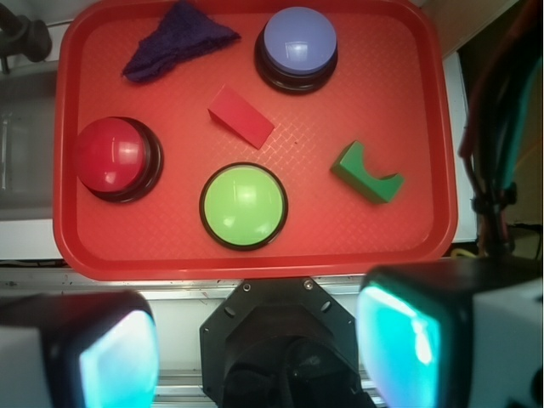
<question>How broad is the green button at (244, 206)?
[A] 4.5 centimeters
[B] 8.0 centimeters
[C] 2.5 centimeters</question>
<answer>[B] 8.0 centimeters</answer>
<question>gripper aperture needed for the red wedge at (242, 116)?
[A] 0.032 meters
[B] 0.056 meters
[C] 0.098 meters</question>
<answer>[A] 0.032 meters</answer>
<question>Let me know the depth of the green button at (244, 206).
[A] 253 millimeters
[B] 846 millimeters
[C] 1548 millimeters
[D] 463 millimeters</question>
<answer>[A] 253 millimeters</answer>
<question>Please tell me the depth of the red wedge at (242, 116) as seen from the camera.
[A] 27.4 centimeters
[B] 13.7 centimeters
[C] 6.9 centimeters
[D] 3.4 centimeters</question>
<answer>[A] 27.4 centimeters</answer>
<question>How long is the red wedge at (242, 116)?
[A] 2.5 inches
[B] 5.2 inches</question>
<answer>[A] 2.5 inches</answer>
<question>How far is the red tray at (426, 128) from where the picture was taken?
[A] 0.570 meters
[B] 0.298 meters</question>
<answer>[B] 0.298 meters</answer>
